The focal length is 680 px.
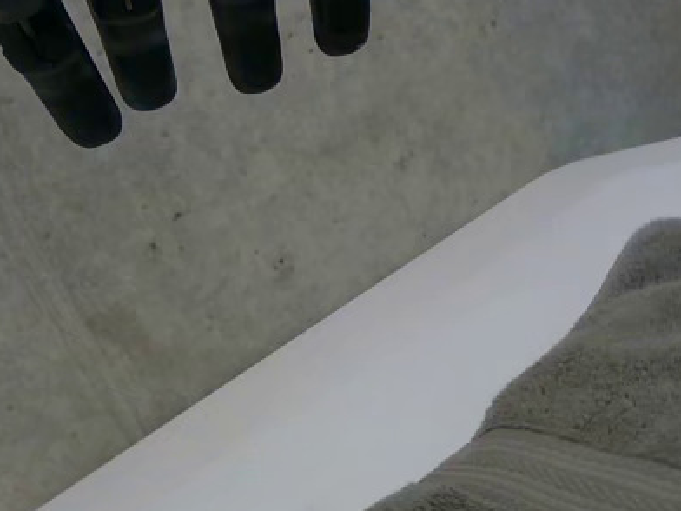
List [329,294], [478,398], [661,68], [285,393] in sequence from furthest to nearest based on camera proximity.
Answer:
[661,68], [329,294], [285,393], [478,398]

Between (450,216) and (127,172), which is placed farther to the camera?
(450,216)

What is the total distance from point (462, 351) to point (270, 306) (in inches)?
11.16

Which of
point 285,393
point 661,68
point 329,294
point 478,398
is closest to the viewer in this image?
point 478,398

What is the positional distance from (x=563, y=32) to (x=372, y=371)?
26.92 inches

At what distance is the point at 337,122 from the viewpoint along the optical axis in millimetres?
778

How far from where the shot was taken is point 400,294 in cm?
69.4

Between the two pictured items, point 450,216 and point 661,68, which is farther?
point 661,68

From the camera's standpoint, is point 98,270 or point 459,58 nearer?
point 98,270

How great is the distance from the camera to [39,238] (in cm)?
60.5

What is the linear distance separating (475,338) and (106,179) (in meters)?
0.368

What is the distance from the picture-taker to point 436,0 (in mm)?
867

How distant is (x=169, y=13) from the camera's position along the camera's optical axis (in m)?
0.685

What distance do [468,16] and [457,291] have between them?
43.8cm

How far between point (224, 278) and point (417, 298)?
19.5cm

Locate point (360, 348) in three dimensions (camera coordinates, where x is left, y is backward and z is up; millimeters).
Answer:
(-18, -590, -82)

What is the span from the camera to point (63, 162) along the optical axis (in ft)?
2.038

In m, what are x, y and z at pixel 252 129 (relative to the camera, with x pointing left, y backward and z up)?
(0.090, -0.722, 0.129)

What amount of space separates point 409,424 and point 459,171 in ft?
1.674

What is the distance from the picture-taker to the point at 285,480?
0.418 meters

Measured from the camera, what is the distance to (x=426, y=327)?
565 millimetres

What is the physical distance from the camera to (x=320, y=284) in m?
0.751

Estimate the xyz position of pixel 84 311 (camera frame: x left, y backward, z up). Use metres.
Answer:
(0.231, -0.619, -0.052)
